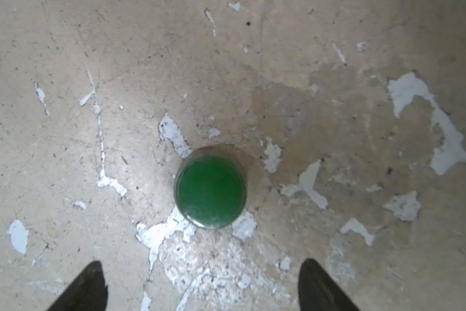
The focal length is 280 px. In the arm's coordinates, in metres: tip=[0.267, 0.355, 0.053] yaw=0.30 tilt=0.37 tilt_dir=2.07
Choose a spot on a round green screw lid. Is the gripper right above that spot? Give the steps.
Round green screw lid: pixel (211, 187)
Spot straight below the gripper: (208, 229)
Error right in the image ≈ 0.001 m
Error up in the image ≈ 0.018 m
Image right, in the arm's axes = (cos(yaw), sin(yaw)) = (cos(0.30), sin(0.30)) = (0.955, 0.296)
Image up, in the arm's axes = (-sin(yaw), cos(yaw)) = (-0.296, 0.955)
Move = error right × image right + error up × image up = 0.001 × (0.955, 0.296) + 0.018 × (-0.296, 0.955) = (-0.004, 0.017) m
New position = tip + move = (0.267, 0.355) + (-0.004, 0.017) = (0.263, 0.372) m
Length of the move = √((-0.004)² + 0.017²) = 0.017 m
Lined up (within 0.02 m)? 0.017 < 0.02, so yes
